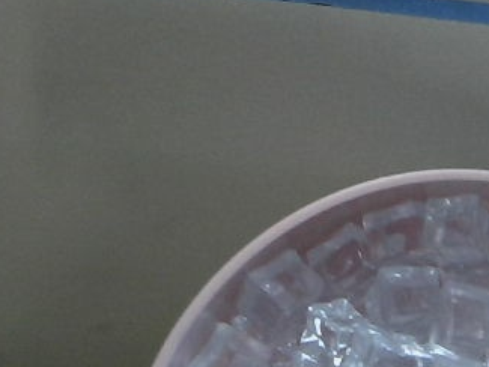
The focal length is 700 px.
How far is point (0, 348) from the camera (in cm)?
29.4
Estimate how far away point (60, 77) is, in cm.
30.6
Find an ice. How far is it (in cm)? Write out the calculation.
Location: (406, 298)
Edge pixels: (366, 303), (443, 303)
Apparent span = 443 − 366 = 77 px
Physical span ≈ 2.8 cm
Depth = focal length × physical span / apparent span = 700 × 2.8 / 77 = 25.5 cm
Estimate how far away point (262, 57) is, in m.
0.313
